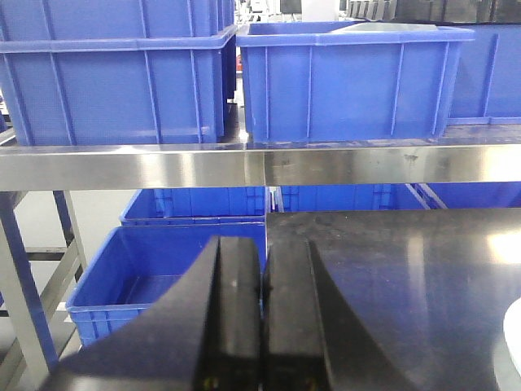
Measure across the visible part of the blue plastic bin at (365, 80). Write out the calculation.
Physical size ≈ 32.1 cm
Endpoints: (243, 83), (454, 78)
Size in the image = √((454 - 243)² + (83 - 78)²) = 211 px
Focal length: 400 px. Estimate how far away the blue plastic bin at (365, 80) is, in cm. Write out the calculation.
Depth = focal length · physical size / size in the image = 400 · 32.1 / 211 = 60.9 cm
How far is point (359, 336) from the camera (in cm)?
7.7
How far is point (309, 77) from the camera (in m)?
0.612
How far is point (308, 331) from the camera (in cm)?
7.9
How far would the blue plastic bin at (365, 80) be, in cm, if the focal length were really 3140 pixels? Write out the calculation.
Depth = focal length · physical size / size in the image = 3140 · 32.1 / 211 = 477.7 cm
